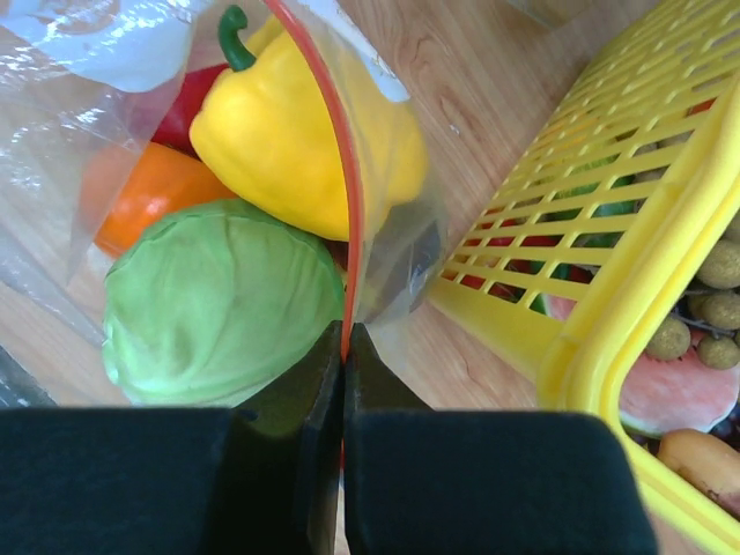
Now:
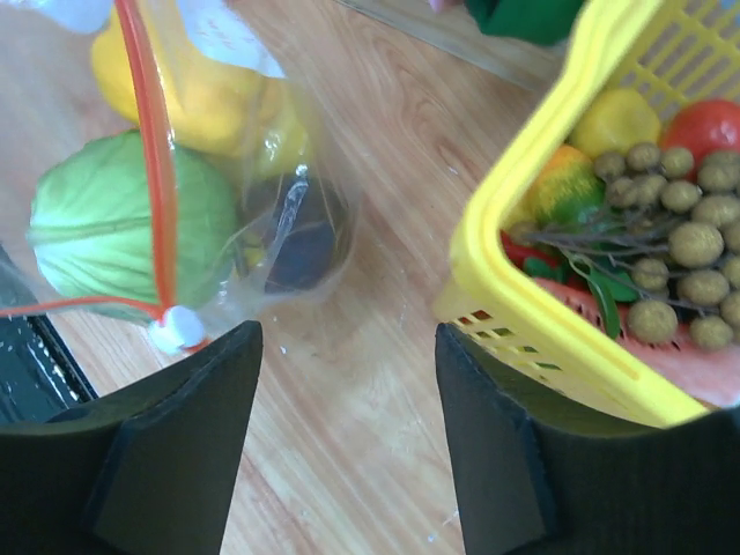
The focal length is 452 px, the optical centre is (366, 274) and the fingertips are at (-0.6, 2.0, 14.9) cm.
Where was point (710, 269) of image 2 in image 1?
[734, 294]
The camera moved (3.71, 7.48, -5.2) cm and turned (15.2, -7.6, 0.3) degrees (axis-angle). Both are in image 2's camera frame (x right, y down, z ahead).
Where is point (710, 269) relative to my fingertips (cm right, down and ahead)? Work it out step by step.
In image 1: (734, 294)
Lens distortion: small
With the camera's turn undone = (734, 294) rotated by (-15.2, 7.6, -0.3) degrees = (871, 428)
Shift in x = 871 − 710 = 161 px
Pixels from centre = 871 − 366 = 505 px
Depth = (focal length × move right − pixels from centre × move ahead) / shift = (452 × 3.71 − 505 × (-5.2)) / 161 = (1676.92 − (-2626)) / 161 = 4302.92 / 161 = 26.7 cm
Right of the camera ≈ 20.6 cm
Down from the camera ≈ -0.3 cm
From the fingertips = (right, down, depth) − fingertips = (20.6, -0.3, 26.7) − (-0.6, 2.0, 14.9) = (21.2, -2.3, 11.8) cm
Is that point where the fingertips would close? no
